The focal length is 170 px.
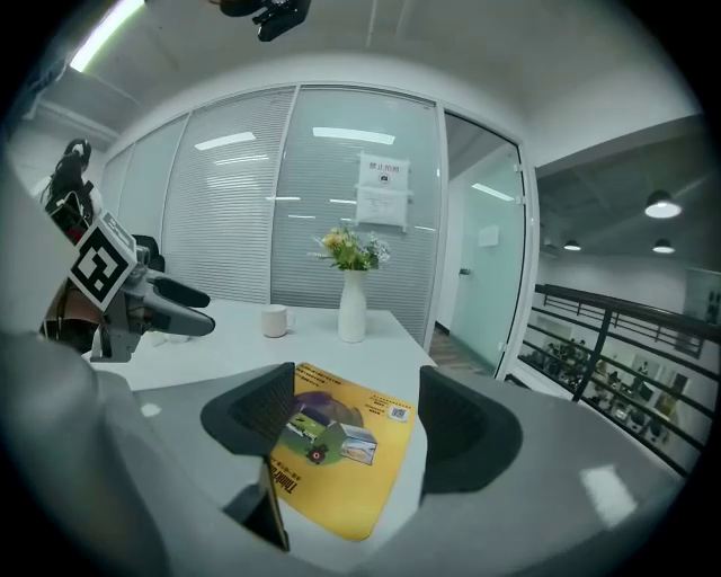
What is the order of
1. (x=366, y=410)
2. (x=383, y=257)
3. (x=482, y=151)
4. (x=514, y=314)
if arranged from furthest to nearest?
(x=482, y=151)
(x=514, y=314)
(x=383, y=257)
(x=366, y=410)

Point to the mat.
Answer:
[338, 452]

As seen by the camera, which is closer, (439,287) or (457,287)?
(439,287)

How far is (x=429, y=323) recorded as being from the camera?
1.101 metres

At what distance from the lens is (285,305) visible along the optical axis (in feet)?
3.411

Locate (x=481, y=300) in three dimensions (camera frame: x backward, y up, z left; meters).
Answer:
(-1.595, -0.176, -1.313)

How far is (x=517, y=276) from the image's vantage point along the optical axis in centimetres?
117.3

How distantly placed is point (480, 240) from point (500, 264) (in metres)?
0.379

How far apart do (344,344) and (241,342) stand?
1.042 ft

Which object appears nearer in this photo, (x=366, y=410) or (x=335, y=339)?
(x=366, y=410)

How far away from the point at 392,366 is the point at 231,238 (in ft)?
3.866

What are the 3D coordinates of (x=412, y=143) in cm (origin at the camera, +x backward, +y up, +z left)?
(-92.0, 93.6, -35.8)

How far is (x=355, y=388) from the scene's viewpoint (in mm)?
323

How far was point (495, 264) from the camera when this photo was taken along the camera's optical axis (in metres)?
1.425

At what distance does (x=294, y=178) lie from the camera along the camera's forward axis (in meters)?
0.917

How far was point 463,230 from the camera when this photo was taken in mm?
1876

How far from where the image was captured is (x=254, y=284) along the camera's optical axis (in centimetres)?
99.6

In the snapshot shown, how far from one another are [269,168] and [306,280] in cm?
76.5
